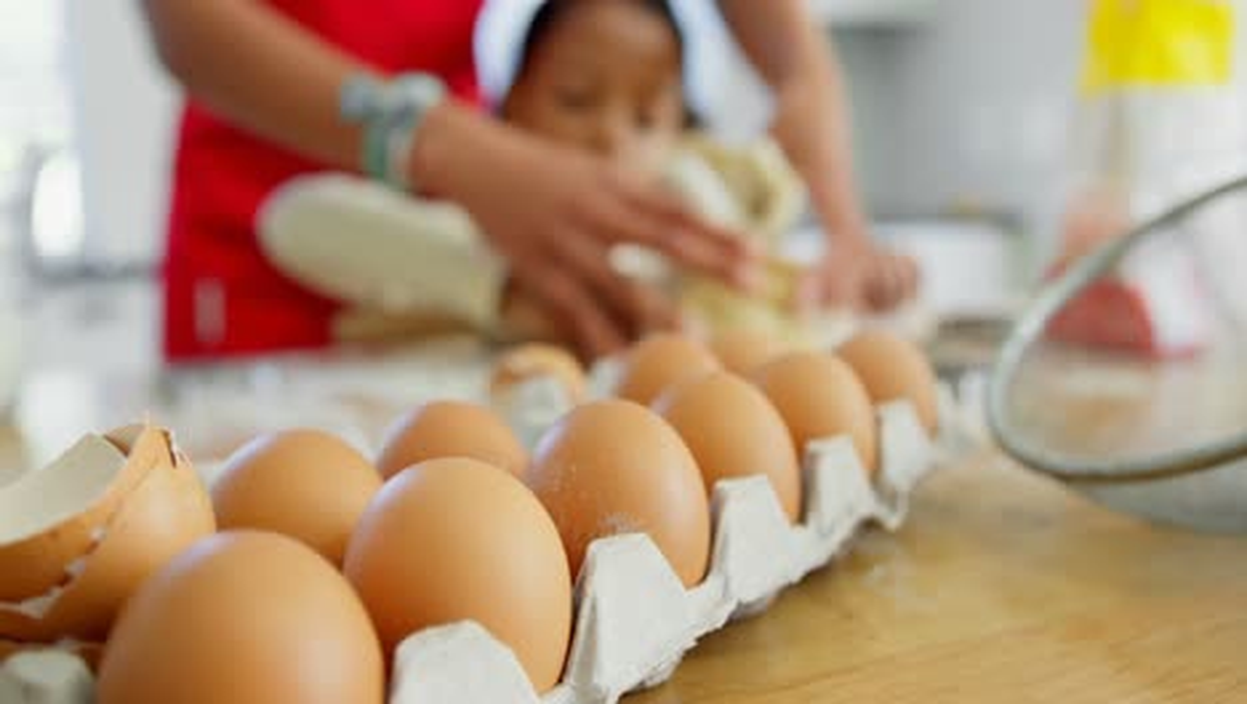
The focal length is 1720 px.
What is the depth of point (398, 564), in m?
0.335
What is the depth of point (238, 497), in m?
0.363
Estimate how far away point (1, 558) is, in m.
0.322
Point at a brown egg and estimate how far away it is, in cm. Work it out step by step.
Pixel: (464, 561)
Endpoints: (369, 508), (568, 622)
Size in the image = sqrt((568 - 369)**2 + (622 - 508)**2) = 229 px
True size ~ 4.5 cm
Distance from the camera = focal length * true size / size in the image = 1720 * 4.5 / 229 = 33.8 cm
